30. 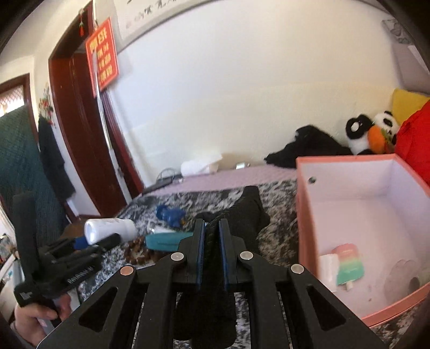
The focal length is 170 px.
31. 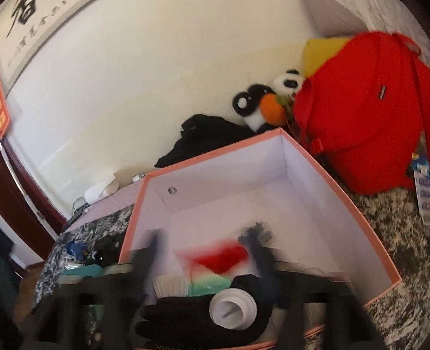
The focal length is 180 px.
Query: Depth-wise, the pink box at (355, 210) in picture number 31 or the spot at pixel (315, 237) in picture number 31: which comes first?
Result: Should be the pink box at (355, 210) in picture number 31.
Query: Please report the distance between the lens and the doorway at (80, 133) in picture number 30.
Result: Approximately 131.6 centimetres.
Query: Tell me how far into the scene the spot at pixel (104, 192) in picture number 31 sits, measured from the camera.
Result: The spot at pixel (104, 192) in picture number 31 sits about 66.9 centimetres away.
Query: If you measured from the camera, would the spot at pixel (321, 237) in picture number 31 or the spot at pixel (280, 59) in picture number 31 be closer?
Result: The spot at pixel (321, 237) in picture number 31 is the nearer one.
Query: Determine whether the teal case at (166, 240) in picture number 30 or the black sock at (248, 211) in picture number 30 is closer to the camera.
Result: The black sock is the nearer one.
